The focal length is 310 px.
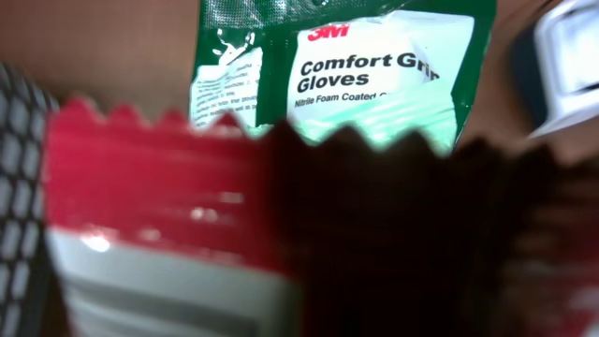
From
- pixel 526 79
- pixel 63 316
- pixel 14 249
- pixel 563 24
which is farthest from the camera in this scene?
pixel 526 79

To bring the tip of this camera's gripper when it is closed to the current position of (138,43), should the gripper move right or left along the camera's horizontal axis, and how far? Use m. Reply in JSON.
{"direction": "left", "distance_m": 0.208}

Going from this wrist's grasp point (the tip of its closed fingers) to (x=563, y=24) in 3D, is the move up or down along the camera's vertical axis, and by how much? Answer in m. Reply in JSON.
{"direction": "up", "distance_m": 0.174}

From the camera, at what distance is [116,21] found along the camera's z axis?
39.7 centimetres

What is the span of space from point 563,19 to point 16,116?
1.672 ft

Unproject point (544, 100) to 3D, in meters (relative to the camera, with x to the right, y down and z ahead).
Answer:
(0.267, -0.076, 0.328)

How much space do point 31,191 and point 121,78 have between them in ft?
0.556

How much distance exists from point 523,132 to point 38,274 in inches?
21.70

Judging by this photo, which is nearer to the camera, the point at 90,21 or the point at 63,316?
the point at 63,316

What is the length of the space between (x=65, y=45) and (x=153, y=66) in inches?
4.81

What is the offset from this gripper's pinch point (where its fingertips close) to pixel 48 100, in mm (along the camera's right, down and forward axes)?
(-249, -102, 203)

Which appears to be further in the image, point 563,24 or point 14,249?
point 563,24

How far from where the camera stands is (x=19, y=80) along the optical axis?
0.857 feet

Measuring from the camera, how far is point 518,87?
1.202ft

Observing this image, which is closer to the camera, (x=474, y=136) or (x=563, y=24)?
(x=563, y=24)

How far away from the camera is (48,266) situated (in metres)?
0.312

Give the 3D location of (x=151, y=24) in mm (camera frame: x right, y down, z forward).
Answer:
(-196, -191, 396)

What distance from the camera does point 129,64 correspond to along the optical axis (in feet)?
1.260

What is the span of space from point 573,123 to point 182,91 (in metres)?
0.449

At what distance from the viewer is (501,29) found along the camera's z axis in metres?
0.388

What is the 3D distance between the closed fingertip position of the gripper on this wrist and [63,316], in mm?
355

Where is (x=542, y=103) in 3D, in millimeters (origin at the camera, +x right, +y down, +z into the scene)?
(268, -74, 333)

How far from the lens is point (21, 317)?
11.13 inches

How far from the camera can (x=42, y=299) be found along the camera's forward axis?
0.309 m

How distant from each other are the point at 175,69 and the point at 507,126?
0.413 meters

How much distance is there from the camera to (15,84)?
256mm

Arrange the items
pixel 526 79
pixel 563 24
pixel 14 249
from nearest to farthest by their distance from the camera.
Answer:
pixel 14 249, pixel 563 24, pixel 526 79
